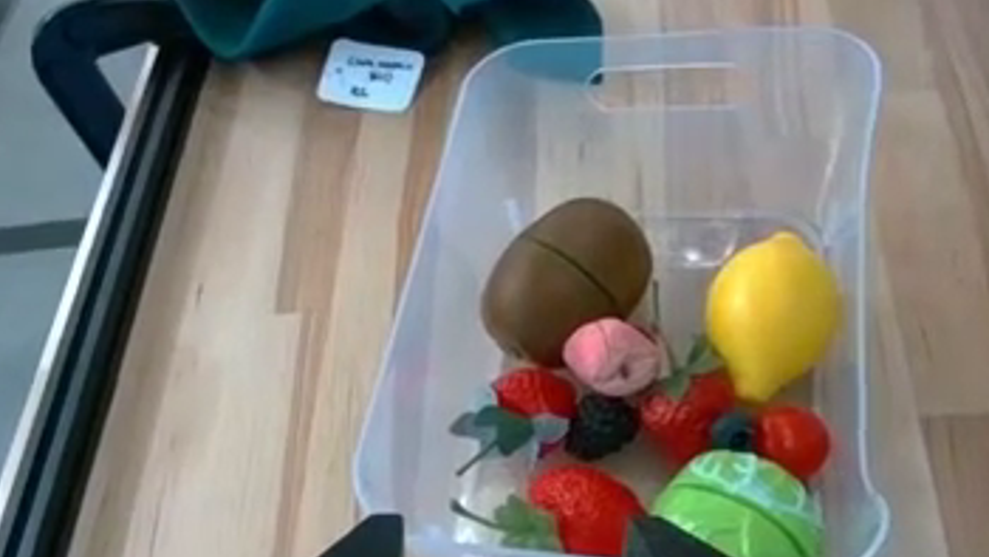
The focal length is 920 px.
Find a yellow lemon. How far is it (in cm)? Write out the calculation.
Location: (775, 312)
Edges: (736, 255), (810, 372)
Apparent size = sqrt((810 - 736)**2 + (372 - 255)**2) = 138 px
True size ~ 4.5 cm
Depth = focal length * true size / apparent size = 920 * 4.5 / 138 = 30.0 cm
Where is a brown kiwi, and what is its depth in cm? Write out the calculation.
Location: (566, 275)
Edges: (488, 333), (640, 230)
Apparent size = sqrt((640 - 488)**2 + (333 - 230)**2) = 184 px
True size ~ 6.5 cm
Depth = focal length * true size / apparent size = 920 * 6.5 / 184 = 32.5 cm
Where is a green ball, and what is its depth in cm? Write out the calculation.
Location: (738, 510)
Edges: (682, 471), (820, 548)
Apparent size = sqrt((820 - 682)**2 + (548 - 471)**2) = 158 px
True size ~ 4.2 cm
Depth = focal length * true size / apparent size = 920 * 4.2 / 158 = 24.5 cm
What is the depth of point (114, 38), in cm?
49.0
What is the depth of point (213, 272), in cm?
42.1
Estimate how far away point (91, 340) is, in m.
0.40
